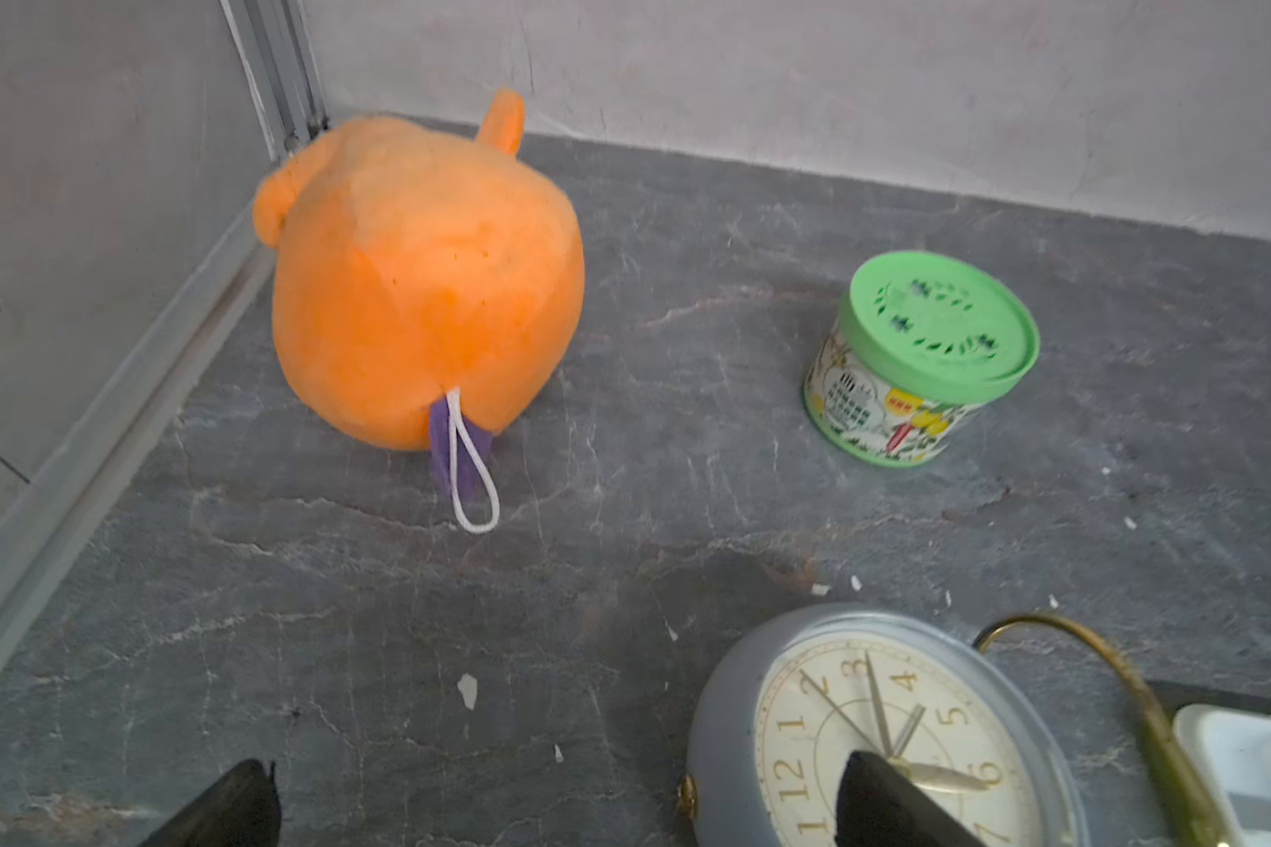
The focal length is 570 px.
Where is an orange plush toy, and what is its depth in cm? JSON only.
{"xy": [423, 277], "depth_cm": 16.6}
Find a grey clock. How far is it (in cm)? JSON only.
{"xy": [824, 753], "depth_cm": 13.6}
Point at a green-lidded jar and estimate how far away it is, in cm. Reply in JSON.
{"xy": [926, 358], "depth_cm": 20.0}
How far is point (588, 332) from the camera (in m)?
0.271
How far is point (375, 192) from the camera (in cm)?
17.3
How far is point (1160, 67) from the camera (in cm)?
31.6
